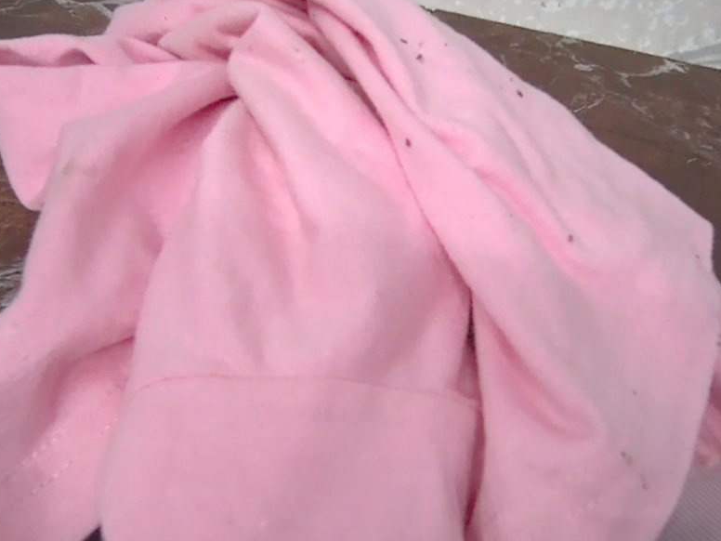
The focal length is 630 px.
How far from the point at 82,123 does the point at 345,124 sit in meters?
0.071

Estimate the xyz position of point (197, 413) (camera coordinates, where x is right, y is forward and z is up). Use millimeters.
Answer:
(-30, 118, -25)

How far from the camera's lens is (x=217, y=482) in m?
0.113

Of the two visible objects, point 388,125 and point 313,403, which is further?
point 388,125

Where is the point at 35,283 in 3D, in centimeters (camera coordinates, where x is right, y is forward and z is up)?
(-6.9, 13.7, -0.3)

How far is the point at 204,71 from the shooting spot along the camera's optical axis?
0.205 meters

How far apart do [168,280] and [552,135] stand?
125mm

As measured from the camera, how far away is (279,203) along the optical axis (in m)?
0.151

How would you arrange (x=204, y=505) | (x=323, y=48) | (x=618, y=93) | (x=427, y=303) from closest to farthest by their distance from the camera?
(x=204, y=505)
(x=427, y=303)
(x=323, y=48)
(x=618, y=93)

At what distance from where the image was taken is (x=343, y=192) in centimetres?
14.7

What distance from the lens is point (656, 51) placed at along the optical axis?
0.448 m

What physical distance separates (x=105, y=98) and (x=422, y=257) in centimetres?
13.7

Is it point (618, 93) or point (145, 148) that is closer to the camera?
point (145, 148)

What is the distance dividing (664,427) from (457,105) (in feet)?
0.306

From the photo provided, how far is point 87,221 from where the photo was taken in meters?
0.149

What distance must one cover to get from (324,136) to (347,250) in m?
0.039

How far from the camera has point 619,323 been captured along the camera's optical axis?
15.7 centimetres

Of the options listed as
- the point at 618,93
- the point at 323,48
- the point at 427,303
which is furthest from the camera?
the point at 618,93

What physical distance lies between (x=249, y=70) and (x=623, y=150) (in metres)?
0.231

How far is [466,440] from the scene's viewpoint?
13.0 cm

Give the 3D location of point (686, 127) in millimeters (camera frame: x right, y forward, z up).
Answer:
(189, 356, 78)

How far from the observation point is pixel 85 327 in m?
0.140

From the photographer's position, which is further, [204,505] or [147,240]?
[147,240]
